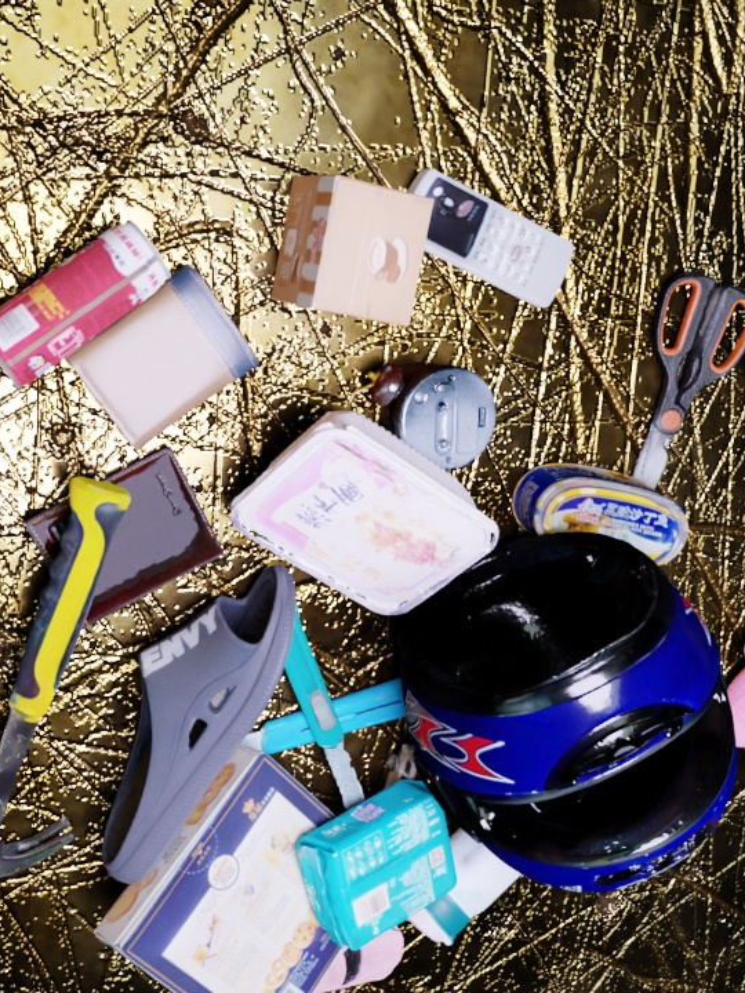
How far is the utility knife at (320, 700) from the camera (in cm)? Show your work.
Edges: (293, 633), (358, 802)
True size parallel to the image plane ≈ 14.7 cm
Size in pixels = √((358 - 293)² + (802 - 633)²) = 181 px
Focal length ≈ 1270 px
Distance from the camera = focal length · true size / size in pixels = 1270 · 14.7 / 181 = 103.1 cm
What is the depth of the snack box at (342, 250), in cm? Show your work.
Edges: (283, 232), (422, 259)
True size parallel to the image plane ≈ 10.3 cm
Size in pixels = √((422 - 283)² + (259 - 232)²) = 142 px
Distance from the camera = focal length · true size / size in pixels = 1270 · 10.3 / 142 = 92.1 cm
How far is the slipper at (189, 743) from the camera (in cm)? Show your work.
Edges: (295, 585), (102, 858)
True size parallel to the image plane ≈ 24.9 cm
Size in pixels = √((295 - 102)² + (858 - 585)²) = 334 px
Distance from the camera = focal length · true size / size in pixels = 1270 · 24.9 / 334 = 94.7 cm
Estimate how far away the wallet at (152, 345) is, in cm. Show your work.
Edges: (100, 403), (225, 310)
True size parallel to the image plane ≈ 11.3 cm
Size in pixels = √((225 - 100)² + (403 - 310)²) = 156 px
Distance from the camera = focal length · true size / size in pixels = 1270 · 11.3 / 156 = 92.0 cm
